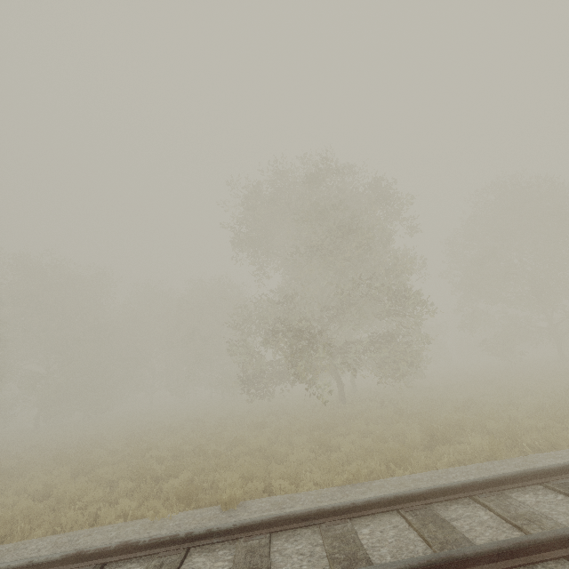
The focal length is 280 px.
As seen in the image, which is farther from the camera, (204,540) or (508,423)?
(508,423)

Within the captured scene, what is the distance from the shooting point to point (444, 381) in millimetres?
22875

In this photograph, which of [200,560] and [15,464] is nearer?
[200,560]

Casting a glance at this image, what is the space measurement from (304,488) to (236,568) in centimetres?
313

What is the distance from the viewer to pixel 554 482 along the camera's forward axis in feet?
14.9

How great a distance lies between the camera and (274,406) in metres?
21.6

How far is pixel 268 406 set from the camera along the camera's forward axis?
2145 centimetres

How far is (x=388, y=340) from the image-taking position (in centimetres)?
1658

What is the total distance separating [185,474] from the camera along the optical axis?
27.3 ft

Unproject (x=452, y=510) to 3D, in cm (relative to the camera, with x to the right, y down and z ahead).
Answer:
(252, 340, 428)

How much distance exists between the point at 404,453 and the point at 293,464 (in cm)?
327

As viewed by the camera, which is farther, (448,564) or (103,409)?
(103,409)

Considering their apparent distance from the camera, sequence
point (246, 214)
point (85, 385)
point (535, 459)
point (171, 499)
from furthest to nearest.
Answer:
point (85, 385) > point (246, 214) > point (171, 499) > point (535, 459)

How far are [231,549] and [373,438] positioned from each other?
21.7 feet

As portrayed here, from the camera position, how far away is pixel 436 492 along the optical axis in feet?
14.9

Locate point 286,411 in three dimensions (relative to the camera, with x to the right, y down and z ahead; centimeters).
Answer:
(15, 851, 1911)

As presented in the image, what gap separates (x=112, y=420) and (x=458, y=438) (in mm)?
30612

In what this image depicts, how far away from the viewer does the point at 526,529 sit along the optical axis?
3.54 meters

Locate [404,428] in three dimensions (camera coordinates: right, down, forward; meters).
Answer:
(4.36, 5.26, 10.37)

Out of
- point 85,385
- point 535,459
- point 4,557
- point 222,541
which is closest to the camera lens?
point 222,541

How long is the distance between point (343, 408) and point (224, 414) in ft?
33.2

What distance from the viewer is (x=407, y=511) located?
4.31 metres
